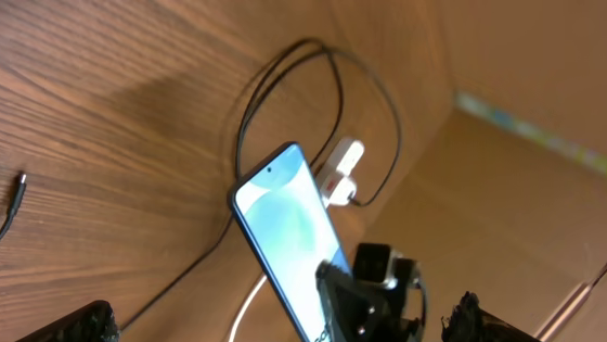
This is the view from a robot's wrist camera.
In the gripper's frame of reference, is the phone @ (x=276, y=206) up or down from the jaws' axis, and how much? 43 mm down
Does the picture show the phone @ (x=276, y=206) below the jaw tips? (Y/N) N
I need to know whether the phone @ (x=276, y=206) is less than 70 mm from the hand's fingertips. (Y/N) N
